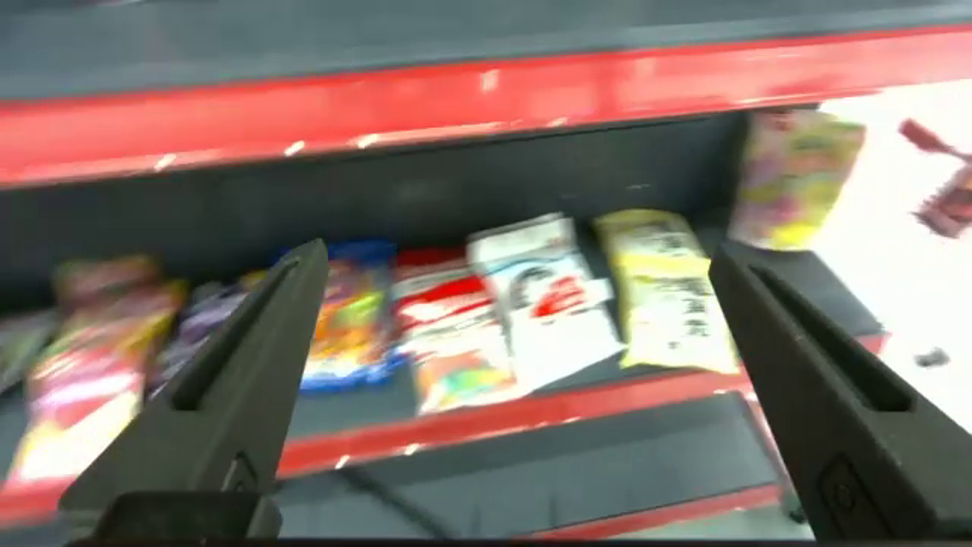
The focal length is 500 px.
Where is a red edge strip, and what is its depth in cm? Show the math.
Pixel: (143, 131)
Opposite edges: (481, 62), (488, 133)
Span in pixels = sqrt((488 - 481)^2 + (133 - 62)^2) = 71 px
True span ≈ 4.1 cm
Depth = focal length * true span / span in pixels = 500 * 4.1 / 71 = 28.9 cm
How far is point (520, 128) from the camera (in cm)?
30.3
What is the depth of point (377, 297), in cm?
67.0
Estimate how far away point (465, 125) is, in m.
0.297
